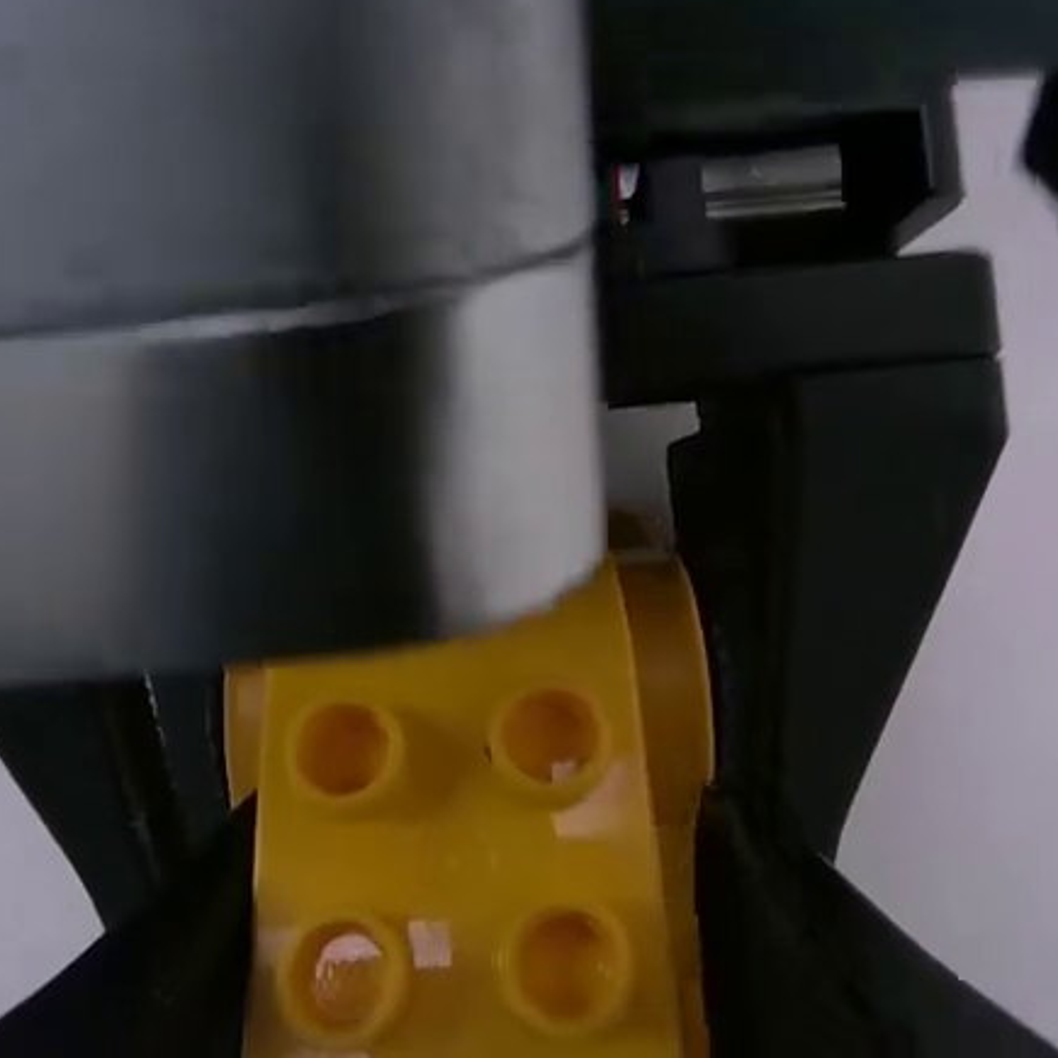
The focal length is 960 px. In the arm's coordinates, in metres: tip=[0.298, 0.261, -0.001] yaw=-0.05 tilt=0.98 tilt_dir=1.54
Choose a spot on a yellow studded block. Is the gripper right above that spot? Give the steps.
Yellow studded block: pixel (460, 888)
Where the gripper would land: (501, 835)
Offset right in the image ≈ -0.004 m
Offset up in the image ≈ -0.007 m
Image right, in the arm's axes = (cos(yaw), sin(yaw)) = (cos(-0.05), sin(-0.05)) = (0.999, -0.050)
Image up, in the arm's axes = (-sin(yaw), cos(yaw)) = (0.050, 0.999)
Move = offset right × image right + offset up × image up = -0.004 × (0.999, -0.050) + (-0.007) × (0.050, 0.999) = (-0.004, -0.007) m
Goal = tip + move = (0.298, 0.261) + (-0.004, -0.007) = (0.294, 0.254) m
Length of the move = √((-0.004)² + (-0.007)²) = 0.008 m
Lined up (within 0.02 m)? 0.008 < 0.02, so yes
